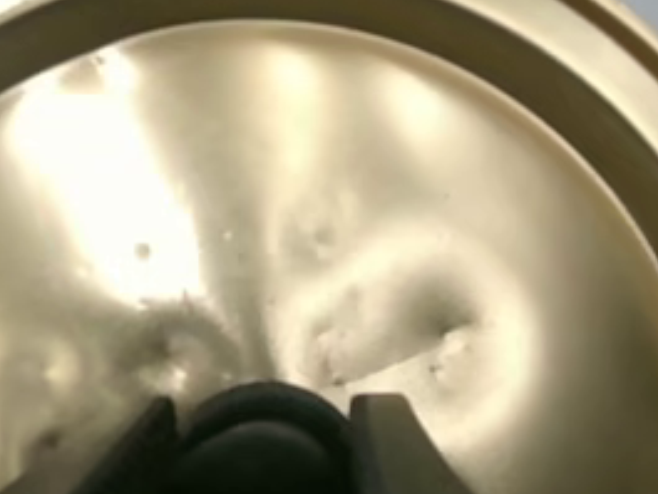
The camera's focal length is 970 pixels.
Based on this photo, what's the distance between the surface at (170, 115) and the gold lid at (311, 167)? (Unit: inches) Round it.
About 1 in.

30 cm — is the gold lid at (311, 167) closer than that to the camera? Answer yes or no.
yes

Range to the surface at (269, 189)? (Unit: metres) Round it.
Looks like 0.16 m.

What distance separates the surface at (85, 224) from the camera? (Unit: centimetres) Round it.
About 16 cm.

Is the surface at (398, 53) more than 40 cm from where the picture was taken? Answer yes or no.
no

